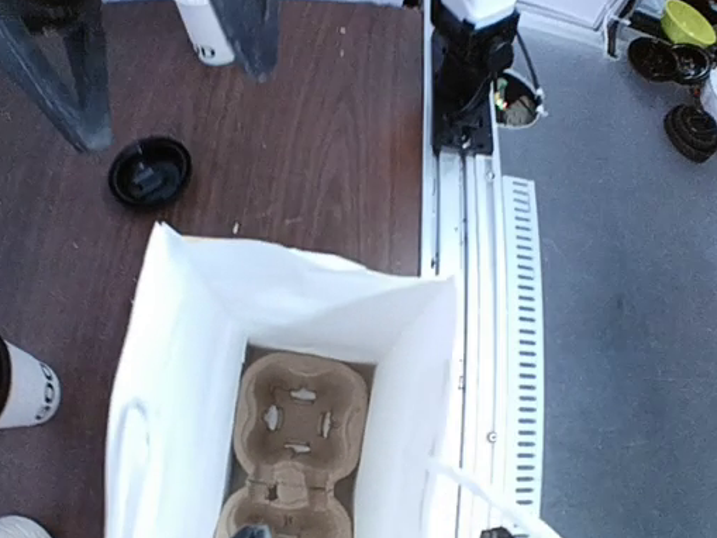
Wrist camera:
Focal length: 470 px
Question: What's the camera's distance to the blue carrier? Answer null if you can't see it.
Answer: null

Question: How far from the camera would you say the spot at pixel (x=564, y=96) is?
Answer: 561 millimetres

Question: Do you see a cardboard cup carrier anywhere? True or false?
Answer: true

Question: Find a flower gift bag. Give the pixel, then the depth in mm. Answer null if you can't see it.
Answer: null

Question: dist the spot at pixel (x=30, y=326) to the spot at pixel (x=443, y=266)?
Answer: 428 millimetres

